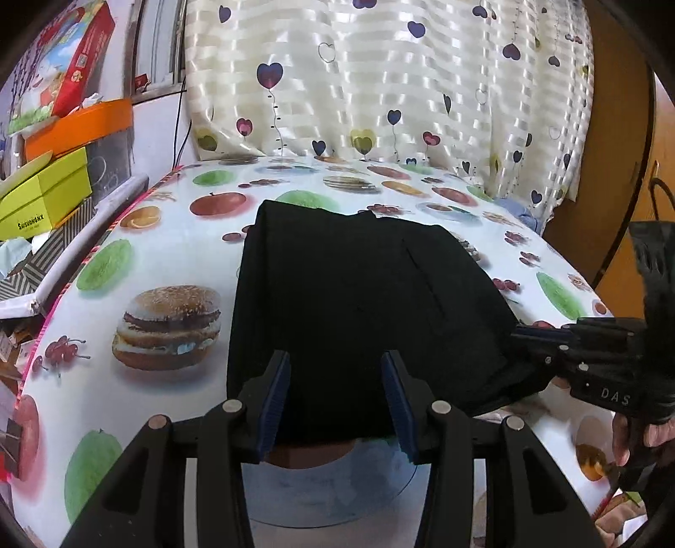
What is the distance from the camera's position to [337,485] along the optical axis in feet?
0.341

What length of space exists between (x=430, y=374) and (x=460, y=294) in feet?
0.270

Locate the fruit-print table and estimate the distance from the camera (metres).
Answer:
(168, 235), 0.252 metres

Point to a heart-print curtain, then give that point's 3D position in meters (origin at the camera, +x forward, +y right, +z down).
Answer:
[379, 76], at (0.461, 0.112, -0.517)

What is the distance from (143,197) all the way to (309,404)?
0.449 meters

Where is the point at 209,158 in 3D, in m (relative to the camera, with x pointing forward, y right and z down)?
(0.506, -0.292, -0.312)

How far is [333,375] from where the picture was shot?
138 millimetres

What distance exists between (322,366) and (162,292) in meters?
0.153

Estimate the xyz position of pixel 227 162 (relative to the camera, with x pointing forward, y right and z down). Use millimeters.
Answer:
(499, -239, -289)

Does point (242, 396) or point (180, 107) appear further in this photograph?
point (180, 107)

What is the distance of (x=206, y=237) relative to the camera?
10.04 inches

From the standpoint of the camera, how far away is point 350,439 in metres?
0.124

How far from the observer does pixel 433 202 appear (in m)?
0.413

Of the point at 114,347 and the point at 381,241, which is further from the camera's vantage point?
the point at 381,241

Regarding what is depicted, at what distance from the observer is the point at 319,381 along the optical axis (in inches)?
5.26

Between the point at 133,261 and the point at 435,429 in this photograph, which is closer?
the point at 435,429

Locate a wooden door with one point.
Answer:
(611, 168)

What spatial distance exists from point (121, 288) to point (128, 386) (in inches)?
4.26

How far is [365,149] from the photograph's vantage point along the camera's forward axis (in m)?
0.610

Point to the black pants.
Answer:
(349, 304)

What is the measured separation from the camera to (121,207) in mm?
388
